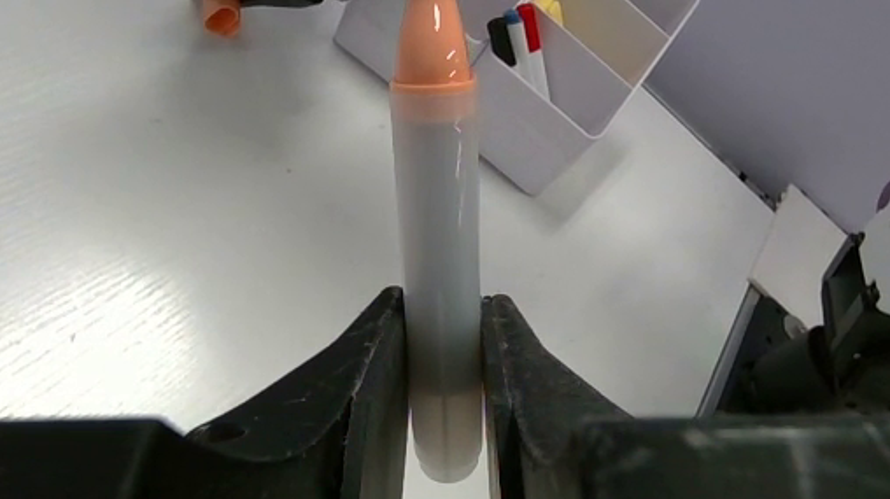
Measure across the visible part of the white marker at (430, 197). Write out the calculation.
Physical span ~ 1.4 cm
Opposite edges: (396, 199), (477, 196)
Span in the image = sqrt((477 - 396)**2 + (199 - 196)**2) = 81 px
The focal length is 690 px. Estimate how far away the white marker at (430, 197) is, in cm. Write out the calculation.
Distance from the camera = focal length * physical span / span in the image = 690 * 1.4 / 81 = 11.9 cm
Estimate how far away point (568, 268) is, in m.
0.46
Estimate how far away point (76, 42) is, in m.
0.36
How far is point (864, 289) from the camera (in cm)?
38.3
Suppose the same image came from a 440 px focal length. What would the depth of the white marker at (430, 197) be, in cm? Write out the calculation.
Distance from the camera = focal length * physical span / span in the image = 440 * 1.4 / 81 = 7.6 cm
